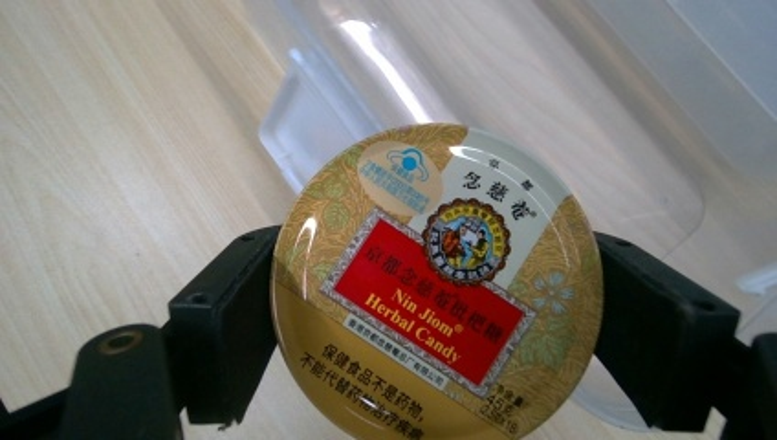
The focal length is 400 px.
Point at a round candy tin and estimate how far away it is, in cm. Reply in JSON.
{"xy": [438, 270], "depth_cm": 7.9}
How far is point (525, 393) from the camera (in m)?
0.08
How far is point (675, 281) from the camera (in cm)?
7.2
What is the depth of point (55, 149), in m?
0.24
